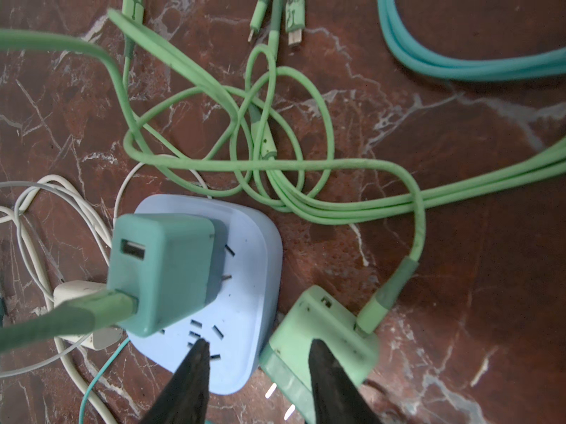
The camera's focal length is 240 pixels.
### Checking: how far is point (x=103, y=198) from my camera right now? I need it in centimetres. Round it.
21

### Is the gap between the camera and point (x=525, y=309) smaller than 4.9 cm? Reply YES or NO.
NO.

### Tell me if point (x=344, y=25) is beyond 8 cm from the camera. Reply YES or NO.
YES.

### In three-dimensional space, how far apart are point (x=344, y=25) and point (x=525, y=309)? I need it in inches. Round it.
6

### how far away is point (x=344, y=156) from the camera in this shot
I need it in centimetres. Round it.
13

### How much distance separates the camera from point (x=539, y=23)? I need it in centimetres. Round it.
11

